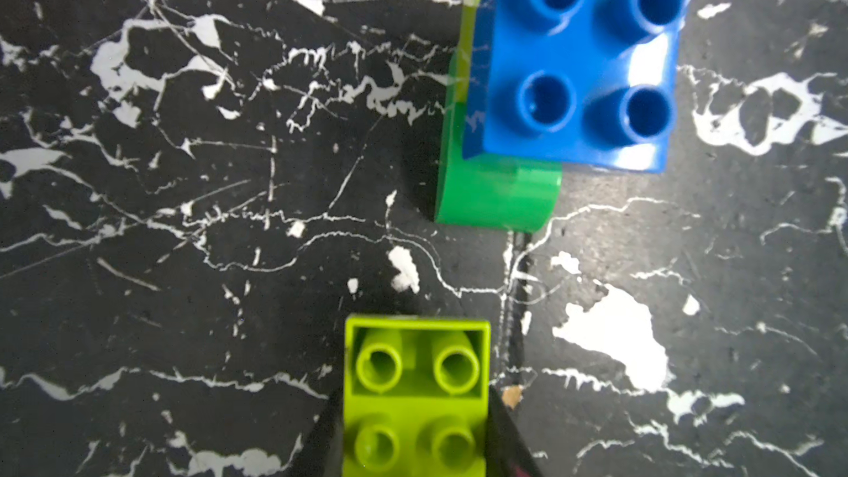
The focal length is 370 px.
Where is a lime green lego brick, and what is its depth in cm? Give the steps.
Pixel: (417, 361)
Opposite edges: (344, 426), (485, 430)
Apparent span = √((485 - 344)² + (430 - 426)²) = 141 px
Physical span ≈ 3.0 cm
Depth = focal length × physical span / apparent span = 370 × 3.0 / 141 = 7.9 cm
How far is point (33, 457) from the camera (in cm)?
11.4
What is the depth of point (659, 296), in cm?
12.1
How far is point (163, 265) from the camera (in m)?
0.114
